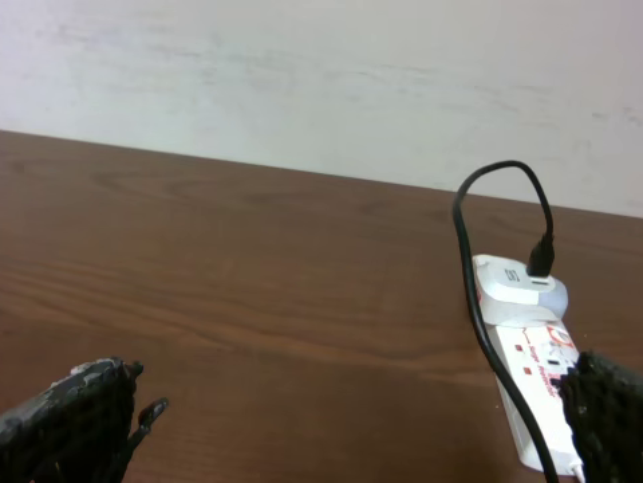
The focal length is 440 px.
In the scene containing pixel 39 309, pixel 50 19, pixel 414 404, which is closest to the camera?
pixel 414 404

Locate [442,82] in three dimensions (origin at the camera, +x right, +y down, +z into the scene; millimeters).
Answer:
(155, -202, 543)

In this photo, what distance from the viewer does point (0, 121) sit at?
0.645 meters

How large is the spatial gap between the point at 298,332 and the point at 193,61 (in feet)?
1.328

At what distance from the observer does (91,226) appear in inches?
18.07

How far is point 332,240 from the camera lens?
0.467 m

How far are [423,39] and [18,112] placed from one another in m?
0.572

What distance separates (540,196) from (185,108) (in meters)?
0.509

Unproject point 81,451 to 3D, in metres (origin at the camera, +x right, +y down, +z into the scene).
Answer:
(-0.043, 0.038, 0.080)

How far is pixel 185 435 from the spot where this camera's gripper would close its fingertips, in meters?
0.207

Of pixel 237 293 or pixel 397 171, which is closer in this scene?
pixel 237 293

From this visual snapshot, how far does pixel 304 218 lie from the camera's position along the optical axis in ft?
1.653

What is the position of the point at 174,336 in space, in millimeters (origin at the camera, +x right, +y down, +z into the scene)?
(-110, 71, 334)

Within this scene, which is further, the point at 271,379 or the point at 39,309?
the point at 39,309

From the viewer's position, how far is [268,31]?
0.539 meters

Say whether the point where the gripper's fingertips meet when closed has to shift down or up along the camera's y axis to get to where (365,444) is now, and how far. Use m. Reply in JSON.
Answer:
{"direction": "down", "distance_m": 0.090}

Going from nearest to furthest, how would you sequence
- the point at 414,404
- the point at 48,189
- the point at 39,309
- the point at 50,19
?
the point at 414,404
the point at 39,309
the point at 48,189
the point at 50,19

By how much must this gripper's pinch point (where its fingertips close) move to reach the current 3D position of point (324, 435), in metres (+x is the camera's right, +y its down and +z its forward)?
(-0.002, 0.086, 0.174)

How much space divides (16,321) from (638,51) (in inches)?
27.30

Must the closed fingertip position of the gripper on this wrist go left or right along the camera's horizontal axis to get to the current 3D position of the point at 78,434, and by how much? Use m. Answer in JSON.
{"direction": "left", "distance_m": 0.047}

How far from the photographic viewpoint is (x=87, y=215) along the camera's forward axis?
477 mm

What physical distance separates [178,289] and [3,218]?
22.9 centimetres

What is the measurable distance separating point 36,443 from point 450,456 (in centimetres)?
24.8

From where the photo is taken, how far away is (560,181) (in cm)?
59.1

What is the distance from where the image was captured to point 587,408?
0.079m

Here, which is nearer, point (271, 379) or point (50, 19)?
point (271, 379)

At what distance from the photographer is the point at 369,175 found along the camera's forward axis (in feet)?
2.034
